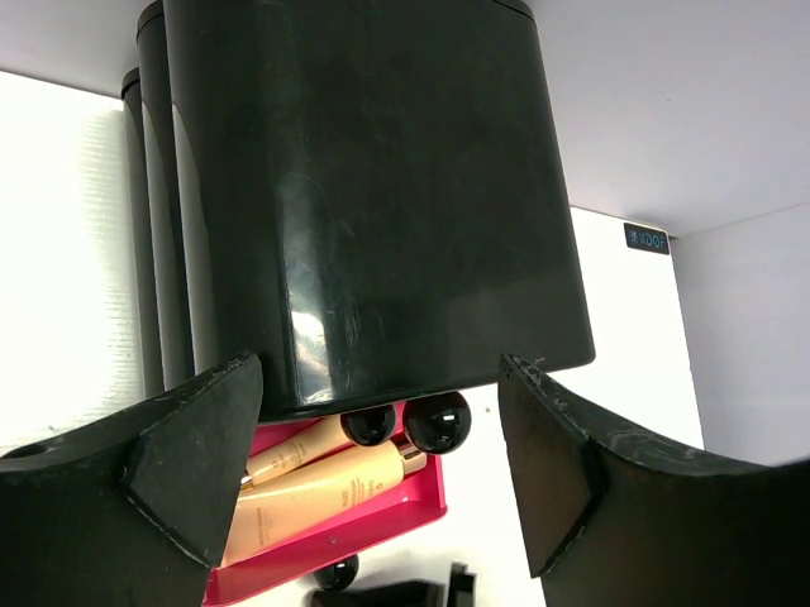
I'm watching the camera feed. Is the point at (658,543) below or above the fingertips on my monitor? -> Below.
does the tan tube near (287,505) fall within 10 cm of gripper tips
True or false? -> False.
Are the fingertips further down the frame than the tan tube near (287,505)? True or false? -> False.
